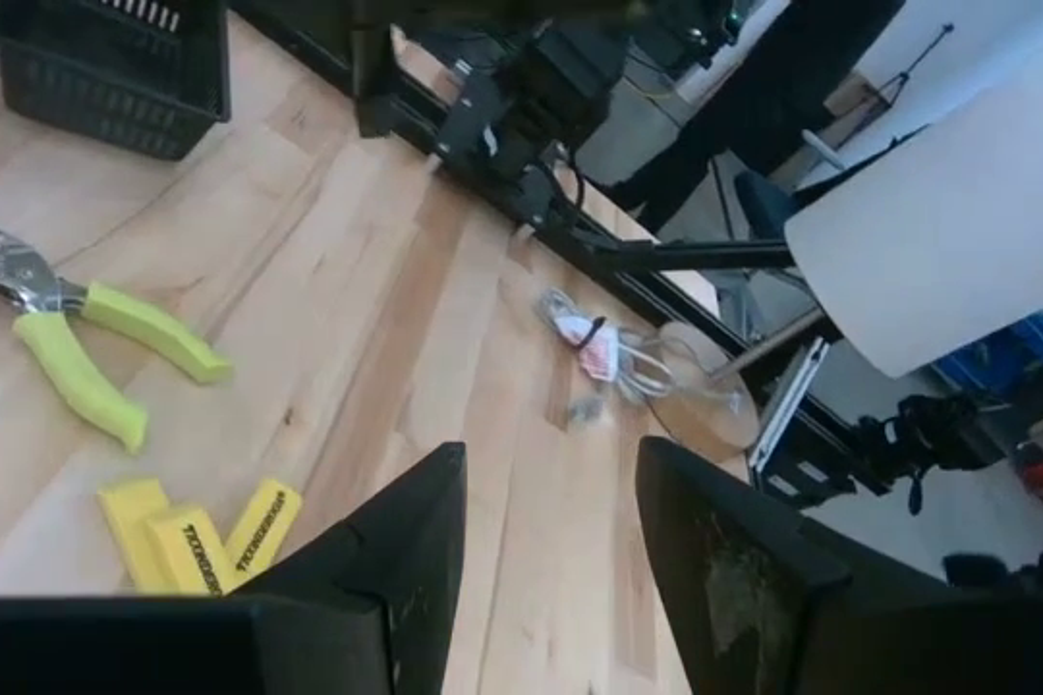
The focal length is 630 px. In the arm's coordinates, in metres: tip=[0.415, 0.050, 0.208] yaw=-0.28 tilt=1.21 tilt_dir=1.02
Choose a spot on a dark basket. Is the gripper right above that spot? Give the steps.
Dark basket: at (109, 80)
Where the gripper would land: below the picture
Offset right in the picture ≈ -0.153 m
Offset up in the picture ≈ 0.264 m
Picture right, in the arm's axes = (cos(yaw), sin(yaw)) = (cos(-0.28), sin(-0.28)) = (0.961, -0.276)
Picture up, in the arm's axes = (-sin(yaw), cos(yaw)) = (0.276, 0.961)
Move = offset right · picture right + offset up · picture up = -0.153 · (0.961, -0.276) + 0.264 · (0.276, 0.961) = (-0.074, 0.296) m
Target = tip + move = (0.415, 0.050) + (-0.074, 0.296) = (0.341, 0.346) m
Distance to move = √((-0.074)² + 0.296²) = 0.305 m
Lined up (within 0.02 m)? 0.305 ≥ 0.02, so no
